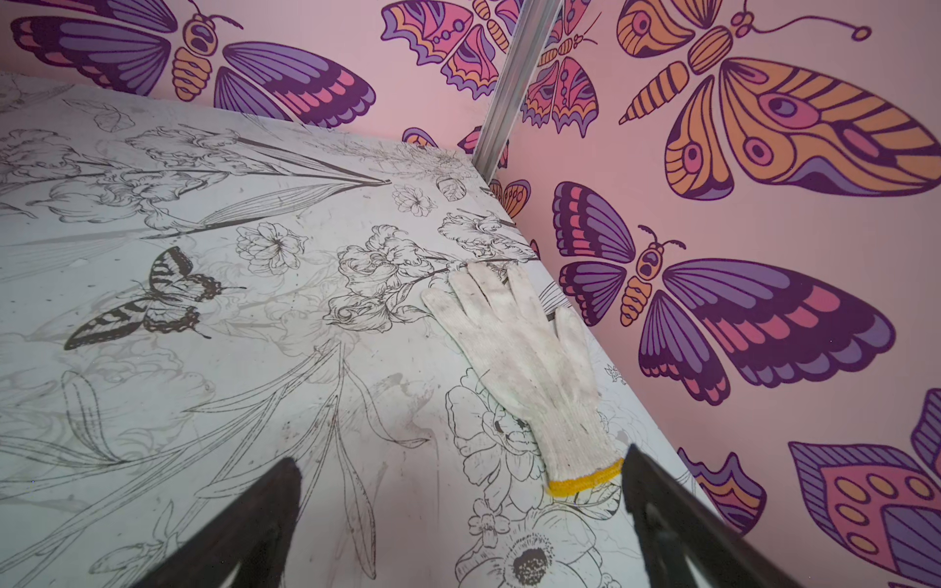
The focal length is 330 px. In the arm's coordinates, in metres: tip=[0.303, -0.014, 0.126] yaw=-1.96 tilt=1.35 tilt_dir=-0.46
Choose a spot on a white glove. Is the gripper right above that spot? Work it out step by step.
White glove: pixel (520, 347)
Going straight down, the gripper lands at: (397, 578)
Offset right in the image ~ 0.085 m
Offset up in the image ~ 0.158 m
Image right, in the arm's axes = (cos(yaw), sin(yaw)) = (cos(-1.96), sin(-1.96)) = (-0.379, -0.925)
Image up, in the arm's axes = (-sin(yaw), cos(yaw)) = (0.925, -0.379)
Move = offset right * image right + offset up * image up = 0.085 * (-0.379, -0.925) + 0.158 * (0.925, -0.379) = (0.114, -0.139) m
New position = tip + move = (0.303, -0.014) + (0.114, -0.139) = (0.417, -0.153) m
Distance to move = sqrt(0.114**2 + (-0.139)**2) = 0.180 m
Lined up (within 0.02 m)? 0.180 >= 0.02, so no
